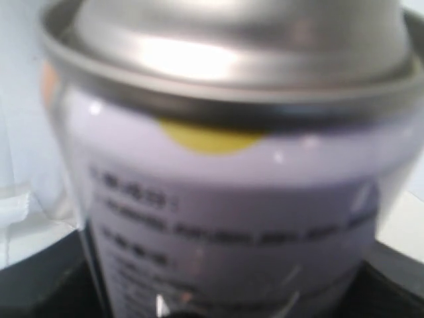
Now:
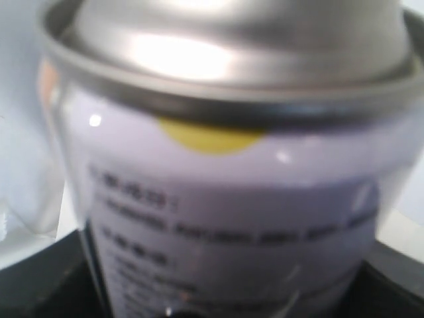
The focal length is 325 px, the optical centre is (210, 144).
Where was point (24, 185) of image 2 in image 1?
[48, 171]
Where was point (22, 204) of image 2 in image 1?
[44, 189]
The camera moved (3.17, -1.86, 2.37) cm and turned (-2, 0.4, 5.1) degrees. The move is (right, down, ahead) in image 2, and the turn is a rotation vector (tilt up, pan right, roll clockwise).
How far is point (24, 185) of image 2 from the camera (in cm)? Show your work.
In image 1: (48, 171)
Lens distortion: small
With the camera's turn undone = (48, 171) rotated by (2, -0.4, -5.1) degrees = (48, 174)
Parallax in x = 48 - 24 = 24 px
Pixels from centre = 48 - 210 = -162 px
Depth = (focal length * move right - pixels from centre * move ahead) / parallax = (325 * 3.17 - (-162) * 2.37) / 24 = (1030.25 - (-383.94)) / 24 = 1414.19 / 24 = 58.9 cm
